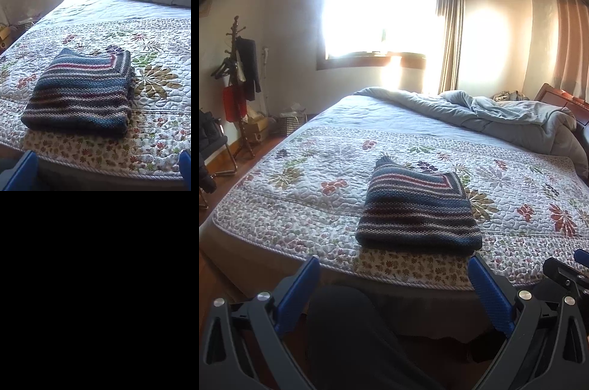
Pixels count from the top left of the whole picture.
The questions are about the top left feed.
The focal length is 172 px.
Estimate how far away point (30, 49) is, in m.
0.76
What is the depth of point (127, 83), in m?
0.37
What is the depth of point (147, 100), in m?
0.41
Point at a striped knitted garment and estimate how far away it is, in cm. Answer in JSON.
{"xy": [80, 97], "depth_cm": 36.7}
